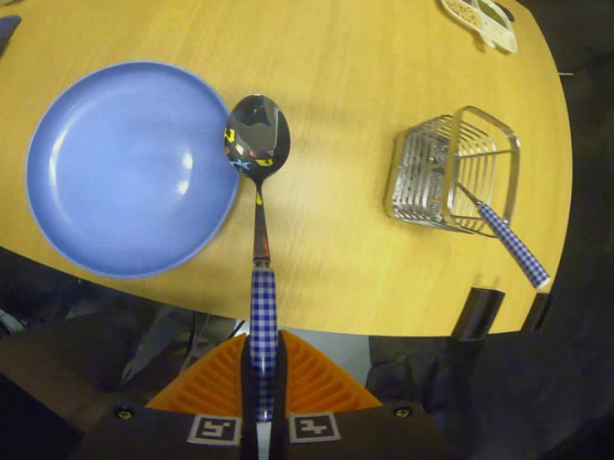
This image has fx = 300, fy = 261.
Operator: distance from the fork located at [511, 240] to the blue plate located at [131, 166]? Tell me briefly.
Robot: Straight line: 32.2 centimetres.
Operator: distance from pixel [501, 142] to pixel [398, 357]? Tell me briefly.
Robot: Straight line: 128.8 centimetres.
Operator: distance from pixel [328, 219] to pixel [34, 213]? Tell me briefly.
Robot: Straight line: 28.1 centimetres.
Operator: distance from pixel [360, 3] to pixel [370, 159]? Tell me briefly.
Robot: Straight line: 24.2 centimetres.
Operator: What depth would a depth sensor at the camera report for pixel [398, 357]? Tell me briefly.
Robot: About 128.7 centimetres from the camera.
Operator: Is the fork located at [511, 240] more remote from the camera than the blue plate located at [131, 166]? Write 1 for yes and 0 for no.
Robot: 0
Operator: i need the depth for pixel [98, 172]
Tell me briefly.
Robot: That's 22.5 centimetres.
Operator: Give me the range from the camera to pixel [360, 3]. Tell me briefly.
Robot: Around 26.4 centimetres.
